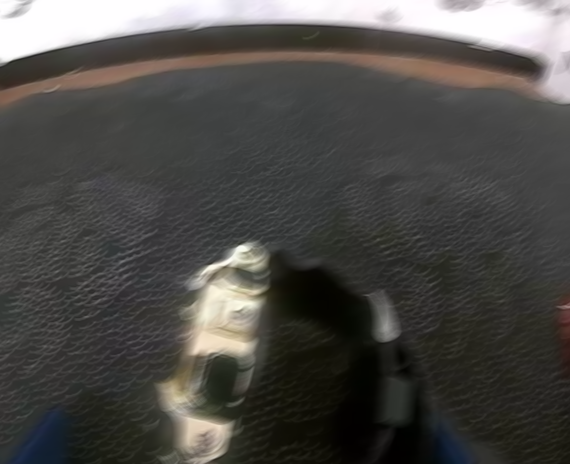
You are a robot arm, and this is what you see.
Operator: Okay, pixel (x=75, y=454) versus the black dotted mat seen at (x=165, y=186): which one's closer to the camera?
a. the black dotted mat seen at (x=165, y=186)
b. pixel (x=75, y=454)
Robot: b. pixel (x=75, y=454)
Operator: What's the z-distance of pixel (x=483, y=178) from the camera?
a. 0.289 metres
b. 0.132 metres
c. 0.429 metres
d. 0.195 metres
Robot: d. 0.195 metres
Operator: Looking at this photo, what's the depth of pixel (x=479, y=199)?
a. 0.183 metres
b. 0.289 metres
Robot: a. 0.183 metres
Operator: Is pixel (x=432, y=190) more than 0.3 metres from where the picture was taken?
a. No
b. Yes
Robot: a. No
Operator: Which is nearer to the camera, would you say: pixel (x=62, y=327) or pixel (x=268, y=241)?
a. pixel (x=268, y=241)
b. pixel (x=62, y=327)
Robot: b. pixel (x=62, y=327)
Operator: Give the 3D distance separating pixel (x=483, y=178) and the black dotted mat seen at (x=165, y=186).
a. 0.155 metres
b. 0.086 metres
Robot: a. 0.155 metres
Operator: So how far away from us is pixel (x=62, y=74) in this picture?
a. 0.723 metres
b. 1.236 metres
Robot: b. 1.236 metres
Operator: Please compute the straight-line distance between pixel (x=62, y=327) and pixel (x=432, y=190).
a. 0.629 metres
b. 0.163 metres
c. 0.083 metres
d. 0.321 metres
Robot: b. 0.163 metres
